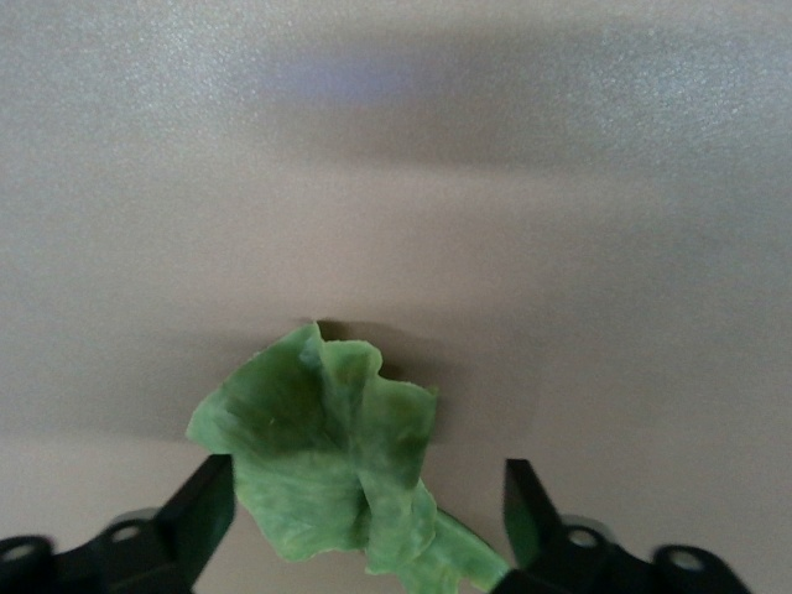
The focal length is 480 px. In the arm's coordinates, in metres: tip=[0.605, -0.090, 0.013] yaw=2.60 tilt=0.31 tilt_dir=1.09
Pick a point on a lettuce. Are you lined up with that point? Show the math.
Lettuce: at (328, 463)
Spot straight below the gripper: (369, 483)
Gap right in the image ≈ -0.014 m
Gap up in the image ≈ 0.009 m
Image right, in the arm's axes = (cos(yaw), sin(yaw)) = (cos(2.60), sin(2.60)) = (-0.857, 0.516)
Image up, in the arm's axes = (-sin(yaw), cos(yaw)) = (-0.516, -0.857)
Move = gap right · image right + gap up · image up = -0.014 · (-0.857, 0.516) + 0.009 · (-0.516, -0.857) = (0.007, -0.015) m
Goal = tip + move = (0.605, -0.090) + (0.007, -0.015) = (0.612, -0.105) m
Length of the move = √(0.007² + (-0.015)²) = 0.017 m
Lined up (within 0.02 m)? 0.017 < 0.02, so yes
